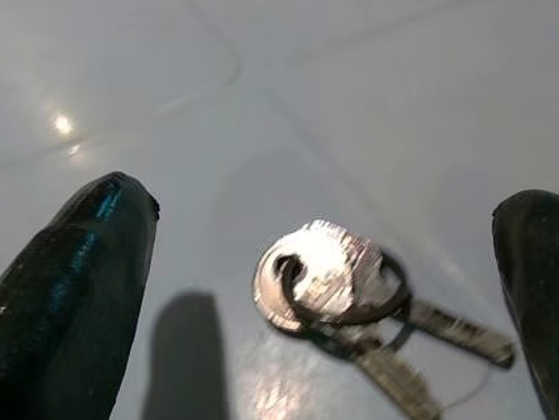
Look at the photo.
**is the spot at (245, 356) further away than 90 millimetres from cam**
yes

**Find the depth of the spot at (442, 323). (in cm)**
10.8 centimetres.

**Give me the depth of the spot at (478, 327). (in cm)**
Looks like 10.6 centimetres.

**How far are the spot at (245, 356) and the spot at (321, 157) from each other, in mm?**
They're about 56 millimetres apart.

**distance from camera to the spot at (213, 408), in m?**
Roughly 0.107 metres from the viewpoint.

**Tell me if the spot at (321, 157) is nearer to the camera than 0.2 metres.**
yes

